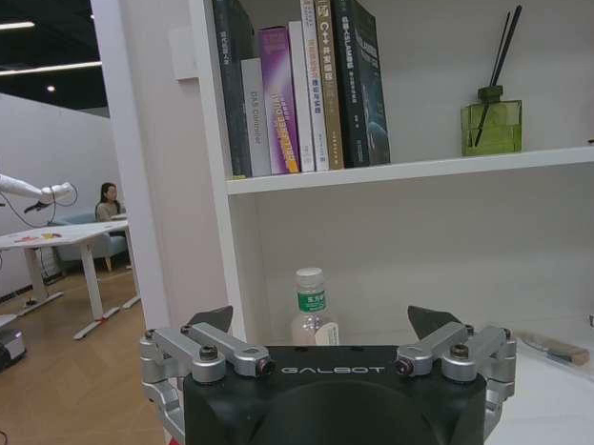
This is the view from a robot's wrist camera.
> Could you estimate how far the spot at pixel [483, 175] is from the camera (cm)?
Approximately 61.5 cm.
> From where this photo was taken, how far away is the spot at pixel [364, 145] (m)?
I'd say 0.523 m.
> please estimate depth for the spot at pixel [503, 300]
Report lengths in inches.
29.2 in, roughly.
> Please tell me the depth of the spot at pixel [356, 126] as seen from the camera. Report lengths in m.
It's about 0.518 m away.
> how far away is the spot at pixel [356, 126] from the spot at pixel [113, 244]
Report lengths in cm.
475.0 cm
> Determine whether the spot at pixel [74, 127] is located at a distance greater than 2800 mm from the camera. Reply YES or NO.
YES
